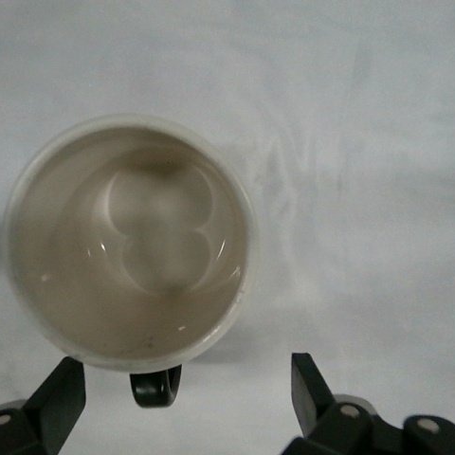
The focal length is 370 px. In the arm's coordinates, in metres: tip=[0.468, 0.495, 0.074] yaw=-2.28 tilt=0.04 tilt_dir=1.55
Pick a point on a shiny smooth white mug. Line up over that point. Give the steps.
Shiny smooth white mug: pixel (130, 242)
Spot straight below the gripper: (190, 349)
Offset right in the image ≈ -0.034 m
Offset up in the image ≈ 0.047 m
Image right, in the arm's axes = (cos(yaw), sin(yaw)) = (cos(-2.28), sin(-2.28)) = (-0.651, -0.759)
Image up, in the arm's axes = (-sin(yaw), cos(yaw)) = (0.759, -0.651)
Move = offset right × image right + offset up × image up = -0.034 × (-0.651, -0.759) + 0.047 × (0.759, -0.651) = (0.058, -0.005) m
New position = tip + move = (0.468, 0.495) + (0.058, -0.005) = (0.526, 0.490) m
Distance to move = √(0.058² + (-0.005)²) = 0.058 m
Lined up to begin with (within 0.02 m)? 0.058 ≥ 0.02, so no
